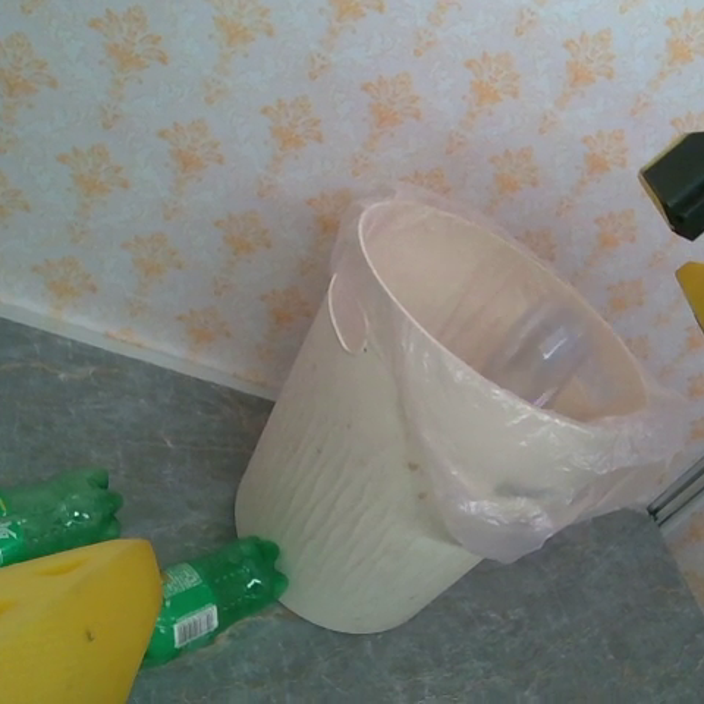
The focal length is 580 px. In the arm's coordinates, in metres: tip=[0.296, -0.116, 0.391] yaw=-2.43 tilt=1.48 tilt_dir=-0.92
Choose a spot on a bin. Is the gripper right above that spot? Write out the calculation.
Bin: at (349, 514)
Where the gripper would land: below the image
Offset right in the image ≈ 0.071 m
Offset up in the image ≈ 0.226 m
Image right, in the arm's axes = (cos(yaw), sin(yaw)) = (cos(-2.43), sin(-2.43)) = (-0.757, -0.653)
Image up, in the arm's axes = (-sin(yaw), cos(yaw)) = (0.653, -0.757)
Move = offset right × image right + offset up × image up = 0.071 × (-0.757, -0.653) + 0.226 × (0.653, -0.757) = (0.094, -0.217) m
New position = tip + move = (0.296, -0.116) + (0.094, -0.217) = (0.390, -0.333) m
Length of the move = √(0.094² + (-0.217)²) = 0.236 m
Lined up (within 0.02 m)? 0.236 ≥ 0.02, so no
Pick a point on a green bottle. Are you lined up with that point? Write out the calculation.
Green bottle: at (211, 587)
Where the gripper would land: below the image
Offset right in the image ≈ 0.010 m
Offset up in the image ≈ 0.195 m
Image right, in the arm's axes = (cos(yaw), sin(yaw)) = (cos(-2.43), sin(-2.43)) = (-0.757, -0.653)
Image up, in the arm's axes = (-sin(yaw), cos(yaw)) = (0.653, -0.757)
Move = offset right × image right + offset up × image up = 0.010 × (-0.757, -0.653) + 0.195 × (0.653, -0.757) = (0.120, -0.154) m
New position = tip + move = (0.296, -0.116) + (0.120, -0.154) = (0.416, -0.270) m
Length of the move = √(0.120² + (-0.154)²) = 0.195 m
Lined up (within 0.02 m)? 0.195 ≥ 0.02, so no
